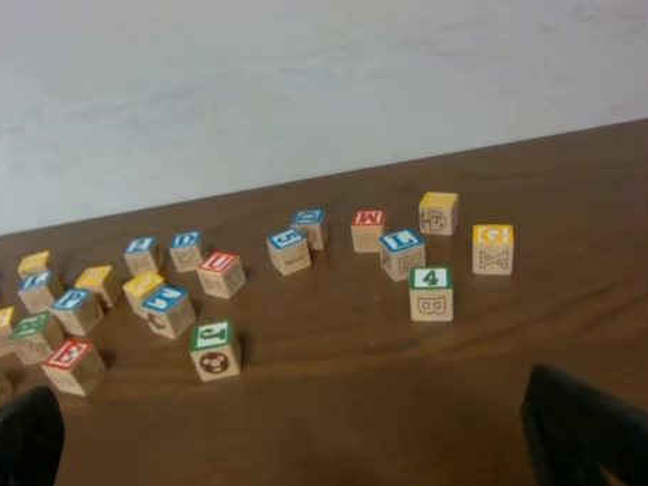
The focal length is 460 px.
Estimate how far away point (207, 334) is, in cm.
33.9
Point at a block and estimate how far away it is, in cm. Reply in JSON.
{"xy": [492, 234], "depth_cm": 37.2}
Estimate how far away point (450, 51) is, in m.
0.54
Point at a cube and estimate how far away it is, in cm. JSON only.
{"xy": [214, 345], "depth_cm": 32.7}
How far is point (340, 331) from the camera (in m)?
0.36
